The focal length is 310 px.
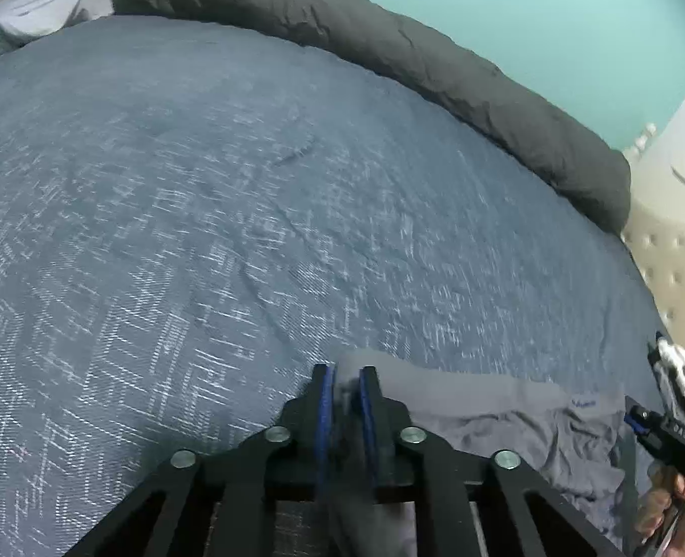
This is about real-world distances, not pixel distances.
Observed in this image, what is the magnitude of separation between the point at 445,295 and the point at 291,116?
24.7cm

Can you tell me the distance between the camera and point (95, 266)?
0.121 meters

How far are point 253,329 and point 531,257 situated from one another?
0.378m

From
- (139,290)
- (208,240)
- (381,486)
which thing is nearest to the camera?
(381,486)

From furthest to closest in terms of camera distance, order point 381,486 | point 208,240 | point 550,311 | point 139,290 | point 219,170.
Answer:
point 550,311 > point 219,170 > point 208,240 > point 139,290 > point 381,486

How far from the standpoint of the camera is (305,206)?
0.711ft

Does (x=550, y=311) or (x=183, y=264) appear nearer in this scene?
(x=183, y=264)

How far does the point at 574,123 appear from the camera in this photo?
73.3 cm

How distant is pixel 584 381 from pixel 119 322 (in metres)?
0.415

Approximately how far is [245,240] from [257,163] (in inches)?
3.40

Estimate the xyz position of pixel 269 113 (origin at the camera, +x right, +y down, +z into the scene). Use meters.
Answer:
(-0.077, -0.176, 0.291)

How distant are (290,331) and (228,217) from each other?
0.083 meters

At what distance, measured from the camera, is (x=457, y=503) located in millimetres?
49

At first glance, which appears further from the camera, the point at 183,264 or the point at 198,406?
the point at 183,264

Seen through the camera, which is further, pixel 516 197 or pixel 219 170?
pixel 516 197

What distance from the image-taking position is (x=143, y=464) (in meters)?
0.087

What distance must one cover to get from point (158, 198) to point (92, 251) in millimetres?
56

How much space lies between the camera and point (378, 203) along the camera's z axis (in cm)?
26.2

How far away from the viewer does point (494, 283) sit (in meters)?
0.274

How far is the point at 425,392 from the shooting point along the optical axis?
0.150 meters

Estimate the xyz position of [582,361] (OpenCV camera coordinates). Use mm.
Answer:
(289, 96, 281)

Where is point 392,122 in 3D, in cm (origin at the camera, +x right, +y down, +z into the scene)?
(7.6, -23.8, 42.8)

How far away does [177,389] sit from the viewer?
0.367ft
